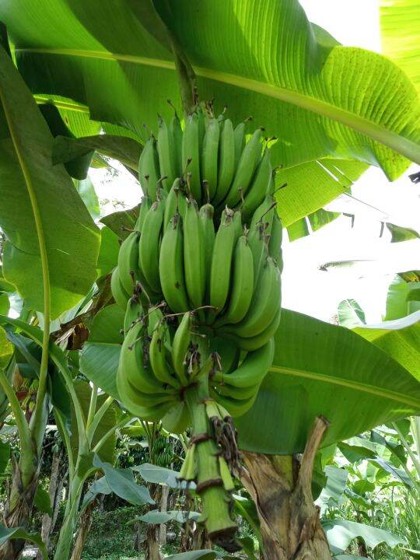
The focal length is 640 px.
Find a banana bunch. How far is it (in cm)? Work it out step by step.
Position in the image: (201, 295)
Opposite edges: (201, 109), (210, 535)
Span in the image = √((210 - 201)² + (535 - 109)²) = 426 px
Real span ≈ 69.9 cm
Distance from the camera = focal length × real span / span in the image = 640 × 69.9 / 426 = 105.0 cm
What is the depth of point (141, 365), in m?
0.97
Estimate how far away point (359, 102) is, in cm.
150.9
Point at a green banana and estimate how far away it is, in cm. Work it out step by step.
Position in the image: (194, 255)
Opposite edges: (190, 199), (196, 307)
Span in the image = √((196 - 190)² + (307 - 199)²) = 108 px
Real span ≈ 17.5 cm
Distance from the camera = focal length × real span / span in the image = 640 × 17.5 / 108 = 103.7 cm
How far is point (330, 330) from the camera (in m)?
1.50
